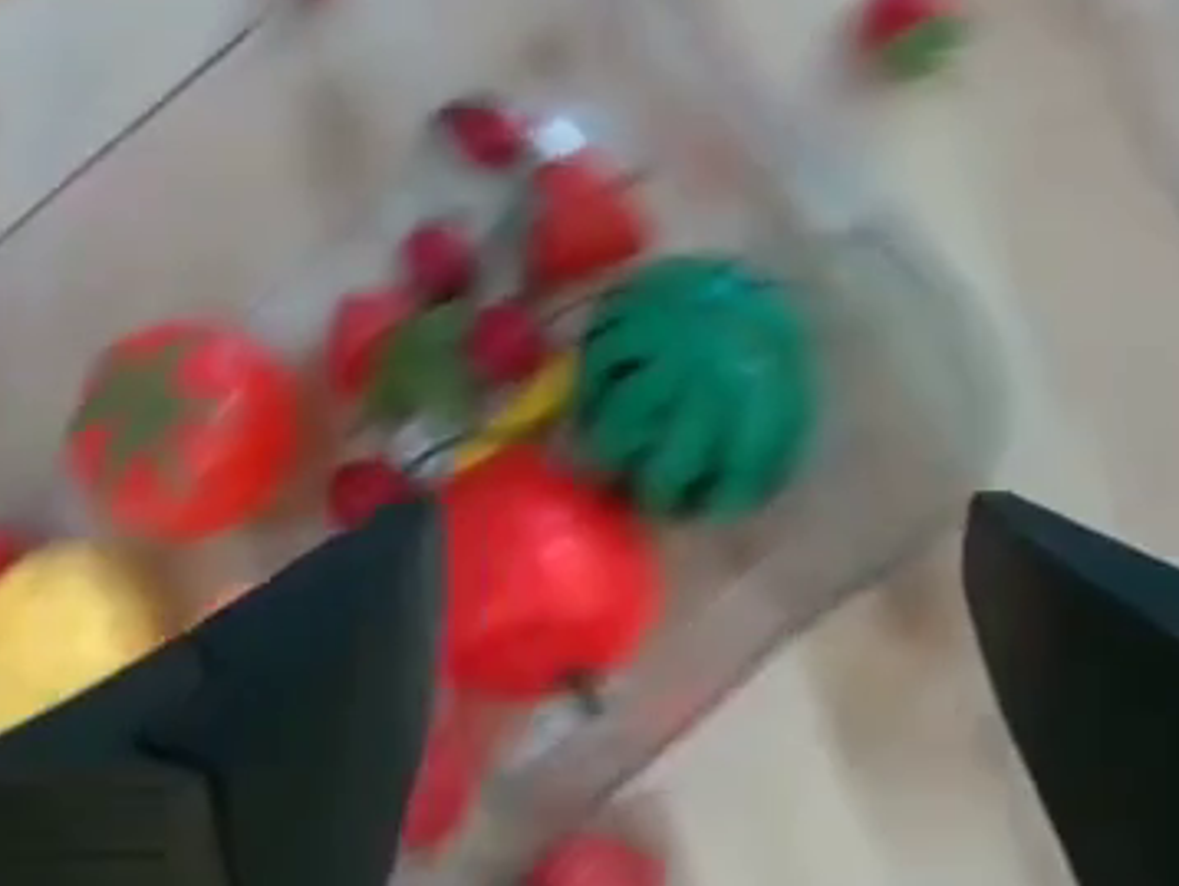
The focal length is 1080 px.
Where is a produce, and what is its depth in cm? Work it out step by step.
Pixel: (182, 426)
Opposite edges: (70, 431), (294, 431)
Apparent size = 294 - 70 = 224 px
Real size ≈ 5.2 cm
Distance = focal length · real size / apparent size = 1080 · 5.2 / 224 = 25.1 cm
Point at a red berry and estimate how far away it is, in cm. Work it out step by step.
Pixel: (502, 344)
Opposite edges: (468, 359), (539, 324)
Apparent size = √((539 - 468)² + (359 - 324)²) = 79 px
Real size ≈ 2.0 cm
Distance = focal length · real size / apparent size = 1080 · 2.0 / 79 = 27.3 cm
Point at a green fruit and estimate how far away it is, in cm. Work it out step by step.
Pixel: (693, 406)
Opposite edges: (694, 258), (694, 515)
Apparent size = 515 - 258 = 257 px
Real size ≈ 5.7 cm
Distance = focal length · real size / apparent size = 1080 · 5.7 / 257 = 24.0 cm
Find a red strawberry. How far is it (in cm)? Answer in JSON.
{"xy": [597, 881], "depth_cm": 25.4}
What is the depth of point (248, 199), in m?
0.31
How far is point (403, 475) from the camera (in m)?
0.27
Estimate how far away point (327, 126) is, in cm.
31.3
